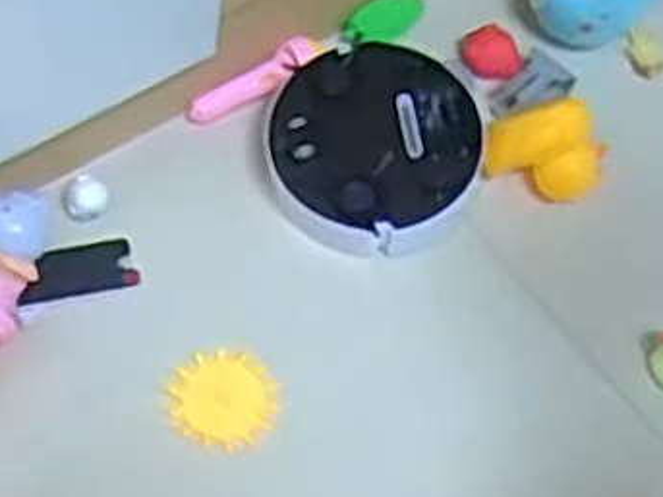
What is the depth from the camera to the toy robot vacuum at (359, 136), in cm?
93.1
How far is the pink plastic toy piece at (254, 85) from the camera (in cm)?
96.5
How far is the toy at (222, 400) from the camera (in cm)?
86.8
